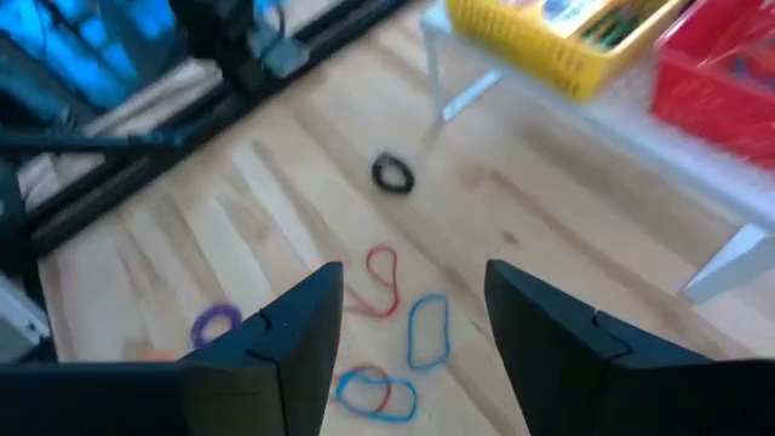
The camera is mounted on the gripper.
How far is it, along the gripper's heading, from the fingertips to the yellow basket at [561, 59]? 17.3 cm.
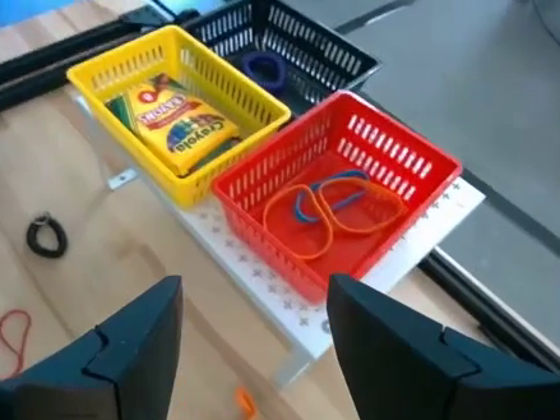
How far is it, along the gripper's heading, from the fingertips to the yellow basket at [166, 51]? 31.9 cm.
